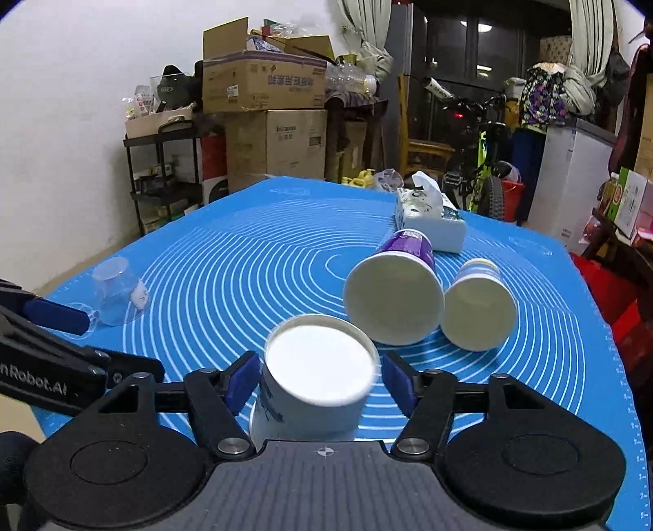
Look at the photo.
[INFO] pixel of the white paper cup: (321,380)
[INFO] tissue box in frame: 1.
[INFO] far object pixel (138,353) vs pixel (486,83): Pixel (486,83).
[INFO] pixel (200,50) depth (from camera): 1059 millimetres.
